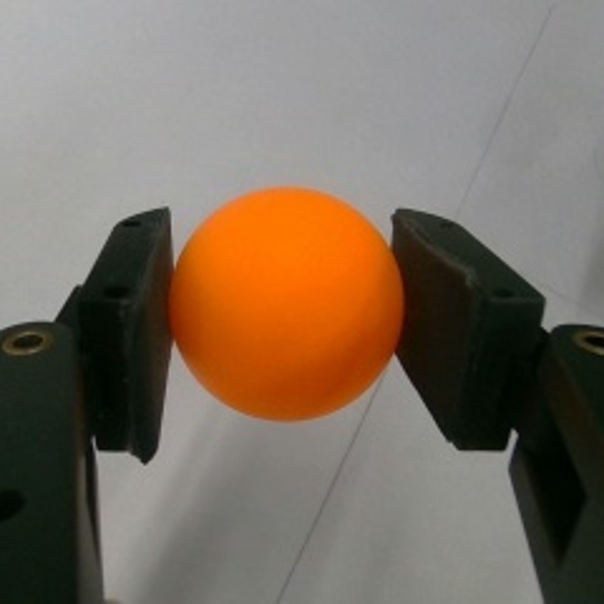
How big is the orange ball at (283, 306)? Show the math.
Physical span: about 3.9 cm
Edges: (215, 393), (359, 212)
Span in the image = sqrt((359 - 215)^2 + (393 - 212)^2) = 231 px
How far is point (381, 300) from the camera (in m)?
0.09
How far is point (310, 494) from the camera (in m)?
0.16
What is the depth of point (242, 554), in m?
0.15
